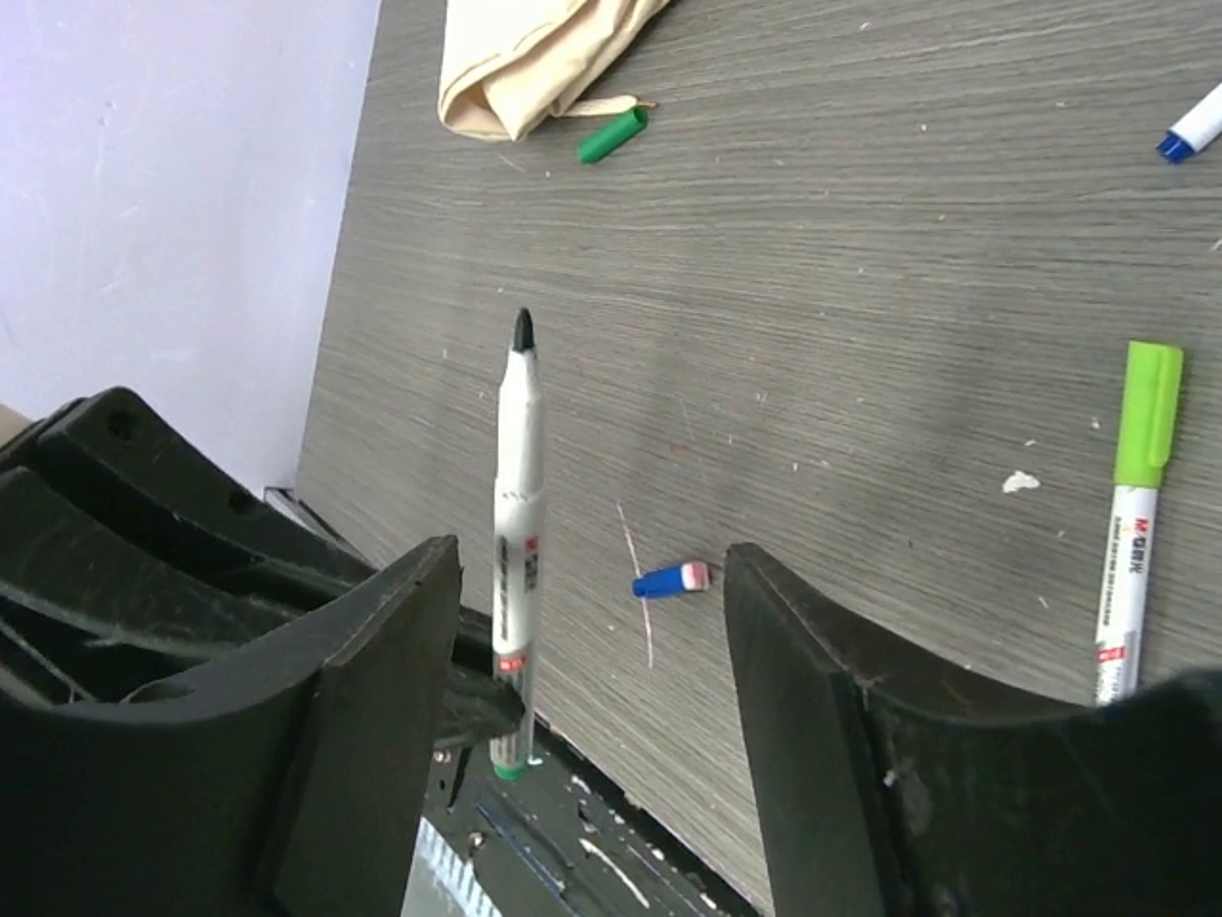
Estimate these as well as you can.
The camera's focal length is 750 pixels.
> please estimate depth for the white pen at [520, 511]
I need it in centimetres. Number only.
14.2
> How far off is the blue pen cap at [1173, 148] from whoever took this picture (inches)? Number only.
8.1
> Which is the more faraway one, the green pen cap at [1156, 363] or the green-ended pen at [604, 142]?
green-ended pen
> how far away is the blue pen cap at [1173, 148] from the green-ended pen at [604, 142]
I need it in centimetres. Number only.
24.9
